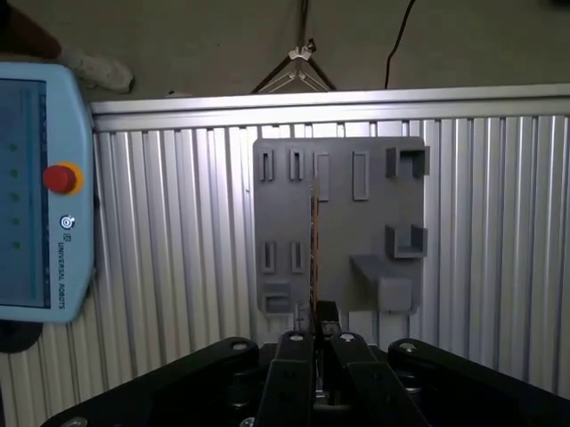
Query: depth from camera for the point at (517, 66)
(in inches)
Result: 46.8 inches
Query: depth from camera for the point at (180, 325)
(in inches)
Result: 17.7 inches
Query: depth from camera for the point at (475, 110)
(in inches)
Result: 16.7 inches
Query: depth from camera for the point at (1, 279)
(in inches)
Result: 16.1 inches
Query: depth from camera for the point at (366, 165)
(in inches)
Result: 16.3 inches
